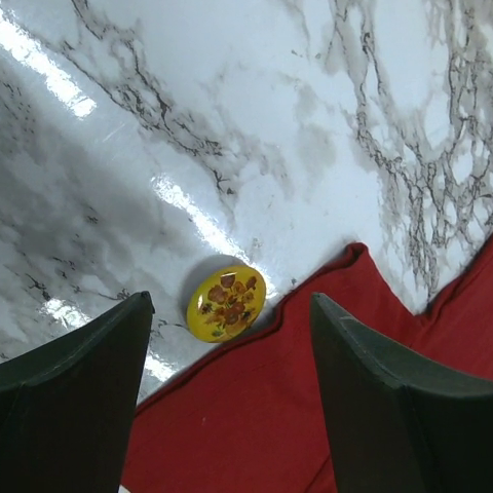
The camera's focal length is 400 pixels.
Prompt: Distance between end-effector fingertips and the red cloth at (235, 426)? Roughly is fine.
Response: 114 mm

